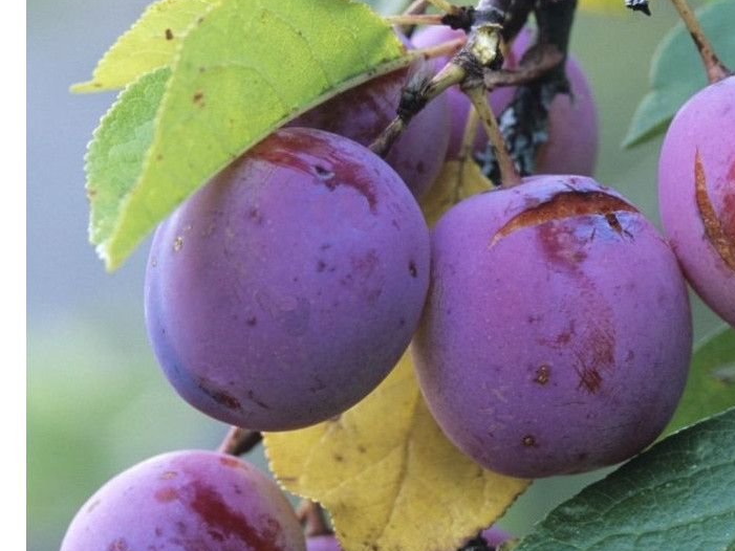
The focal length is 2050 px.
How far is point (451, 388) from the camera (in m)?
0.308
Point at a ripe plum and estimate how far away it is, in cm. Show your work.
Pixel: (288, 281)
Edge pixels: (196, 408), (377, 157)
Span in the image = sqrt((377 - 196)**2 + (408 - 157)**2) = 309 px
True span ~ 4.4 cm
Depth = focal length * true span / span in the image = 2050 * 4.4 / 309 = 29.2 cm
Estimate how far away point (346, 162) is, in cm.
29.6
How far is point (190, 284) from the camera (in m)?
0.294
